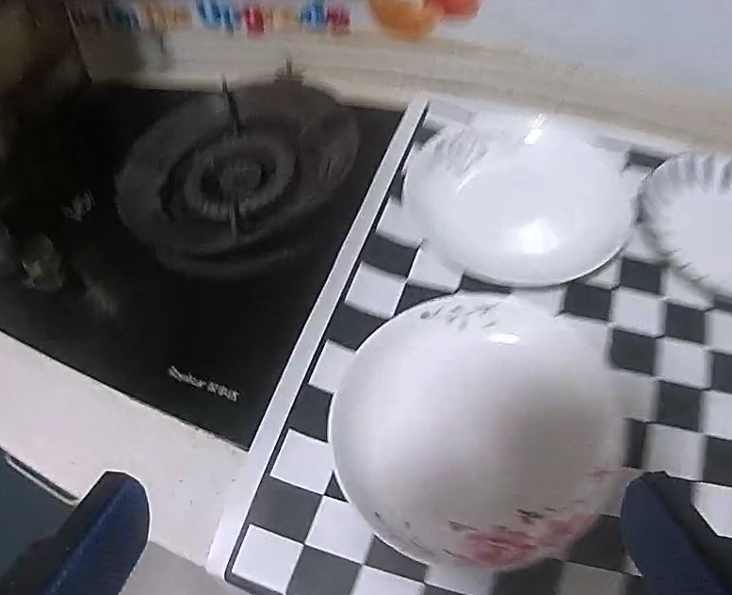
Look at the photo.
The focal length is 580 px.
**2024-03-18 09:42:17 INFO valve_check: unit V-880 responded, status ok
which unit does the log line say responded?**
the log says unit V-880 responded.

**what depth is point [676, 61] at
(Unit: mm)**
560

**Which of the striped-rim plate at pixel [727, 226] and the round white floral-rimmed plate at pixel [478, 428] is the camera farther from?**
striped-rim plate

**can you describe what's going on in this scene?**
it's a kitchen counter with a black gas stove on the left and white dishes laid out on a black and white checkered surface on the right. there's some colorful lettering on the wall at the back, and two dark blue gripper fingers poke in at the bottom corners.

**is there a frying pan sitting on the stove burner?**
no, there's no frying pan on the burner.

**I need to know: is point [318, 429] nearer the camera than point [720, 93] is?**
Yes.

